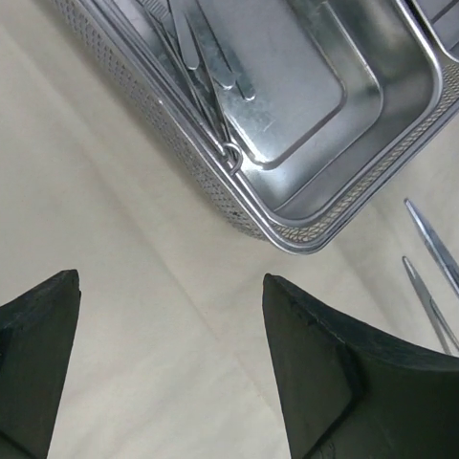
[request] Estimate the straight-line distance from the gripper tips to the steel tray near (345,206). I need it in inches.
[reply] 5.4 in
